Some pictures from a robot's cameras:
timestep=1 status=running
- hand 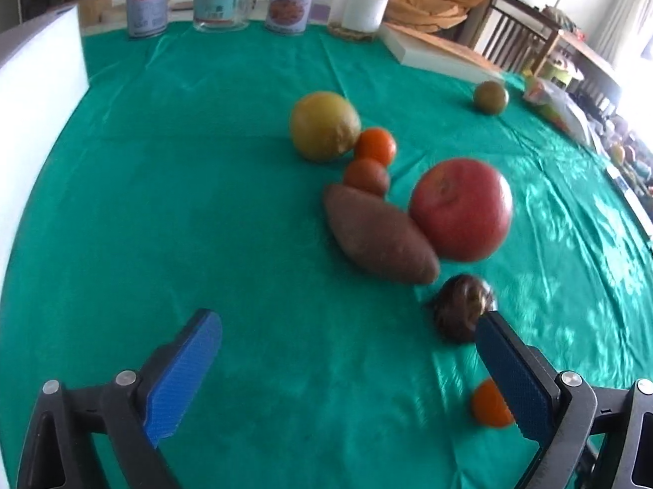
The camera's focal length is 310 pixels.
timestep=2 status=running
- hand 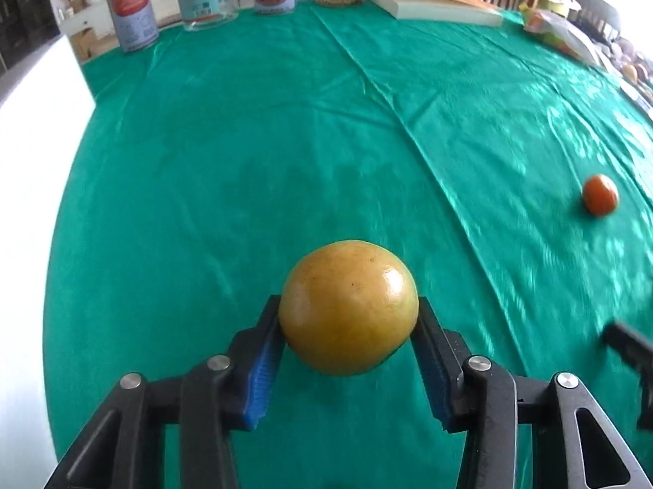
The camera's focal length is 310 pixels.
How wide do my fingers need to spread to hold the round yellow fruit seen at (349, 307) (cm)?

about 4.4 centimeters

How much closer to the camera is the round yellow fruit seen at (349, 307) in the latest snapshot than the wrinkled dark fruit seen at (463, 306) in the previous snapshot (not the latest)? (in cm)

7.8 centimeters

